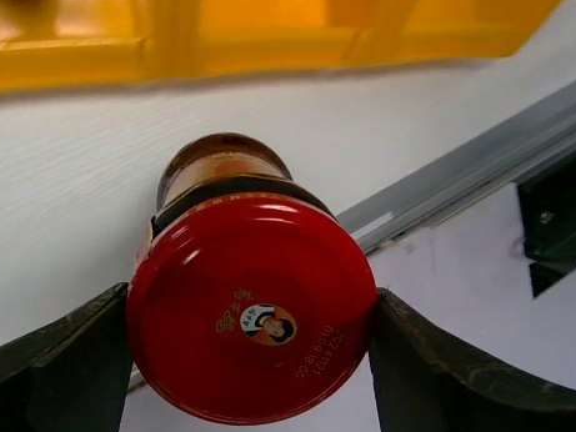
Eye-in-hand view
Which of the spot at pixel 541,111 and the spot at pixel 292,161 is at the front, depth-wise? -> spot at pixel 292,161
Which of the spot at pixel 101,167 and the spot at pixel 344,242 is at the front, depth-wise? -> spot at pixel 344,242
Which of the spot at pixel 245,239 and the spot at pixel 507,381 is at the front, depth-wise? -> spot at pixel 507,381
